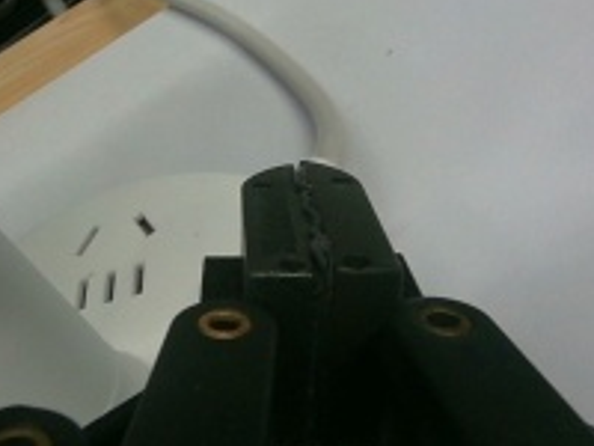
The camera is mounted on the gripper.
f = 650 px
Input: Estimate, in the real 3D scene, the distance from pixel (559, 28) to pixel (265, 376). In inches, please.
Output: 6.1 in
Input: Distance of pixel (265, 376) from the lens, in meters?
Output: 0.062 m
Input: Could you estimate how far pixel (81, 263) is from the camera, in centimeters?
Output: 13.1 cm
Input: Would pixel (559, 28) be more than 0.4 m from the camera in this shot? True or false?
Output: false
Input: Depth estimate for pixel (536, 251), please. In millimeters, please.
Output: 139 mm
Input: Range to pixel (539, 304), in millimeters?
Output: 131 mm
